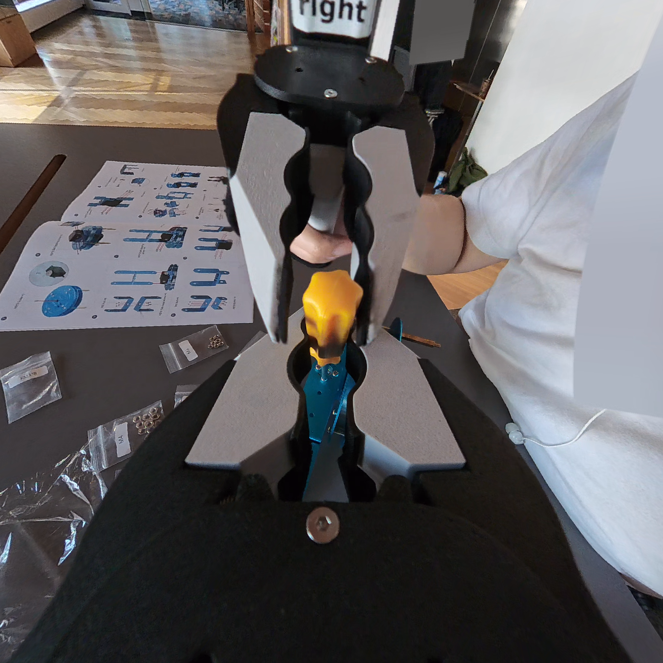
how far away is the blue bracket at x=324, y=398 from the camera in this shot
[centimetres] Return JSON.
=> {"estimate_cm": 21.2}
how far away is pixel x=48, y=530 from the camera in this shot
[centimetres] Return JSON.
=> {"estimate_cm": 20.6}
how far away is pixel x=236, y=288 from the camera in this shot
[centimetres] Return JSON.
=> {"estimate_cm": 37.5}
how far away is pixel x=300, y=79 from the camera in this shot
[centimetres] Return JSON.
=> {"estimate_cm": 12.7}
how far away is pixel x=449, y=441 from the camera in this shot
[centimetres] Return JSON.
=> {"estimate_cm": 6.9}
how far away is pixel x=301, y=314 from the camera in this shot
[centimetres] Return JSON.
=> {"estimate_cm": 12.1}
